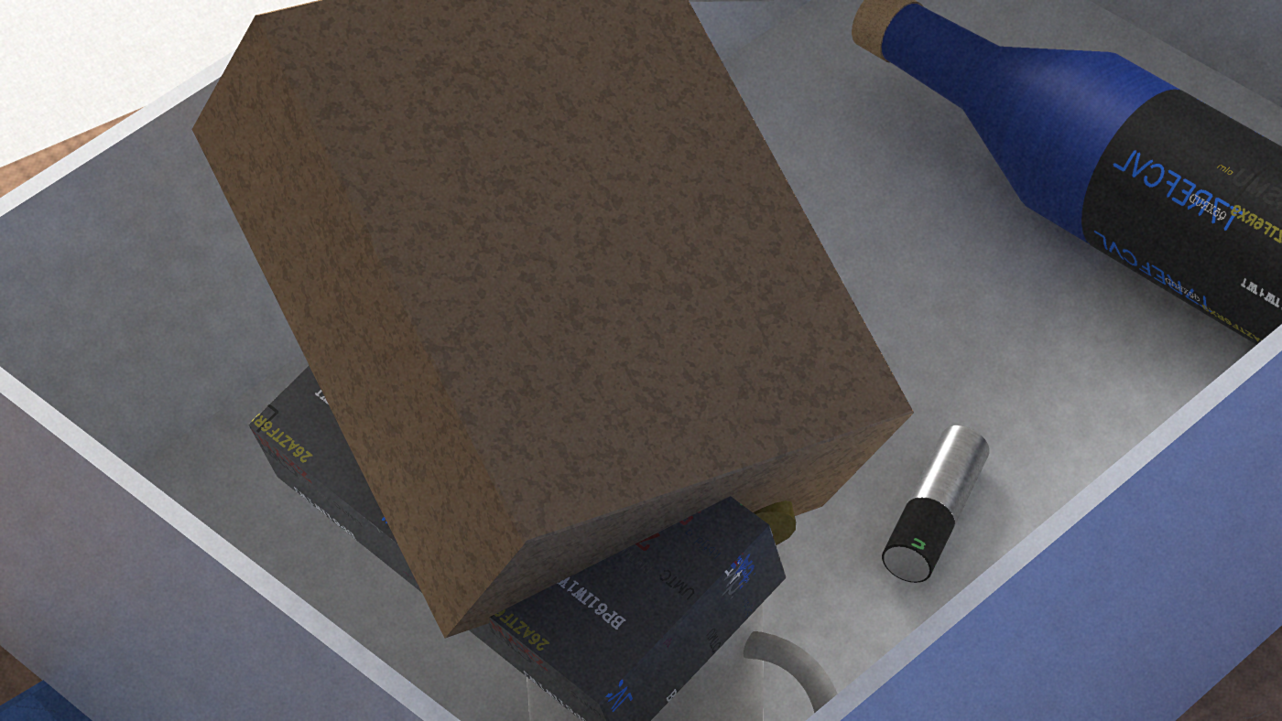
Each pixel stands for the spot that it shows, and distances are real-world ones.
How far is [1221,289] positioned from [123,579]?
1.559 feet

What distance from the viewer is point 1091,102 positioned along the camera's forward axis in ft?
5.118

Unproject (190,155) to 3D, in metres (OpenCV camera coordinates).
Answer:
(-0.176, -0.080, 1.454)

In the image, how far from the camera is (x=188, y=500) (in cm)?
151.4

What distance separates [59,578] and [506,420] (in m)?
0.234

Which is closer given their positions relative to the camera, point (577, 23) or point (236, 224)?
point (577, 23)

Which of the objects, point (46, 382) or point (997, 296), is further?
point (997, 296)

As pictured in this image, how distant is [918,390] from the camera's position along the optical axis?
5.075 feet

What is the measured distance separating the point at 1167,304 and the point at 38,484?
503mm

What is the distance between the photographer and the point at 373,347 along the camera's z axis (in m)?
1.263

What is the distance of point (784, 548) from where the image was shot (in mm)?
1486

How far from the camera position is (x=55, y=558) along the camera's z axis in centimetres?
137.3

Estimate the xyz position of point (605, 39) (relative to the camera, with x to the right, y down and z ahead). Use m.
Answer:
(-0.013, -0.114, 1.324)

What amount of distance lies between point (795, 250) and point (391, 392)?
0.513ft

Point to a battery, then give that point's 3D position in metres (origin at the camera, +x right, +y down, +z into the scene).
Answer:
(935, 504), at (0.116, 0.057, 1.473)

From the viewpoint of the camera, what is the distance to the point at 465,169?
127.3 centimetres

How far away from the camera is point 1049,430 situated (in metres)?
1.528

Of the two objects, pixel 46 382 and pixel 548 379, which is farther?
pixel 46 382
